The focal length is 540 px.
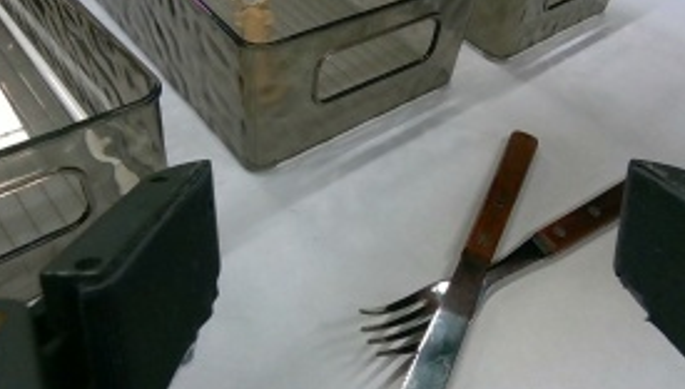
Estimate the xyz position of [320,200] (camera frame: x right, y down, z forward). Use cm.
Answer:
(-1.0, 0.3, 26.5)

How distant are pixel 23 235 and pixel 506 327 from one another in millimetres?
207

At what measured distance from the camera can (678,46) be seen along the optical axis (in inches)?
15.84

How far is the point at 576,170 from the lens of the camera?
0.30m

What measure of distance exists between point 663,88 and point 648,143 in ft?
0.23

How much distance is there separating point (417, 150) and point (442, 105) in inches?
1.76

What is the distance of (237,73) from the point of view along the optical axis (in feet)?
0.76

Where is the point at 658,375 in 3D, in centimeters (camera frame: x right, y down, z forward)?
(13.1, 7.4, 22.0)

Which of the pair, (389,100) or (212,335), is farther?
(389,100)

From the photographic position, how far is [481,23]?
35.2 cm

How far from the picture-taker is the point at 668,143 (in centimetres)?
32.1

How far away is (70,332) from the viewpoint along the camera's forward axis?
2.62 inches

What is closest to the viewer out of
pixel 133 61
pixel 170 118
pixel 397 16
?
pixel 133 61

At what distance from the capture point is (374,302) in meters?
0.23

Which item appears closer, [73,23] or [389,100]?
[73,23]

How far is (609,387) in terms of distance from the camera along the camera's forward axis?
0.704 feet

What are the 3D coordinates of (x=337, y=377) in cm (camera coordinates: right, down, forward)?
(-0.1, 6.8, 20.9)

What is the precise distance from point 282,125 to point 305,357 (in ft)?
0.35

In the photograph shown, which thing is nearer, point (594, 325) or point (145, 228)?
point (145, 228)

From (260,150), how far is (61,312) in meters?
0.20

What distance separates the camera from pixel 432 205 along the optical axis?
10.61 inches

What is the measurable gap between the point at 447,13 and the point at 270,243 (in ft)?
0.50

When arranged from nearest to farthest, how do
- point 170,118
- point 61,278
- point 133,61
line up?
point 61,278 < point 133,61 < point 170,118
